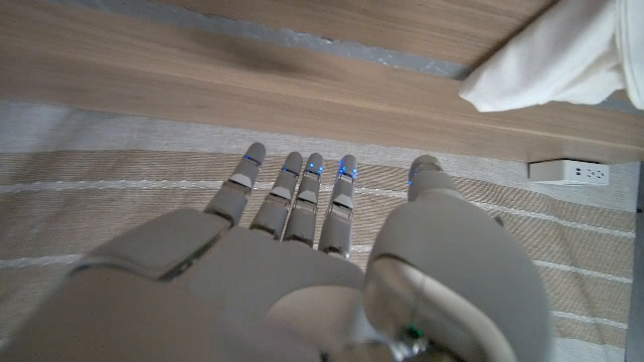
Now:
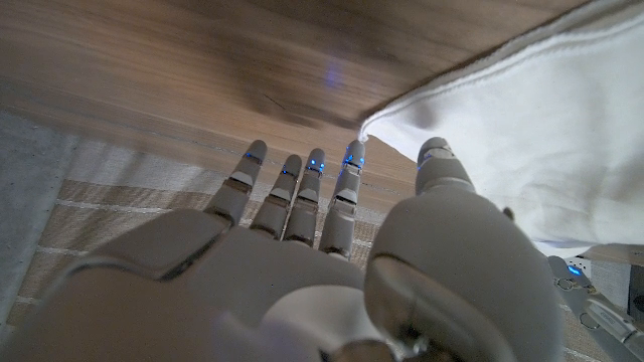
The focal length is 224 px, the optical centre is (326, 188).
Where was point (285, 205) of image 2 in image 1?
moved
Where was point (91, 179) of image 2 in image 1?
out of view
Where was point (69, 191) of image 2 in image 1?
out of view
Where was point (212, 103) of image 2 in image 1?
out of view
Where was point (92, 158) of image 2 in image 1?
out of view
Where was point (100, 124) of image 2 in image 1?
out of view
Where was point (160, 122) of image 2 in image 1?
out of view
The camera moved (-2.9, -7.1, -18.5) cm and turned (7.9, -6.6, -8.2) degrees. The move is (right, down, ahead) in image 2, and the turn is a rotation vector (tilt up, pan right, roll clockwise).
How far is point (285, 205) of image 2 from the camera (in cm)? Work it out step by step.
In image 1: it moved, so can't triangulate
Depth: about 12.0 cm
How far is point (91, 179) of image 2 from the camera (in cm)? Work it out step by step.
In image 1: out of view, so can't triangulate
Depth: about 57.5 cm
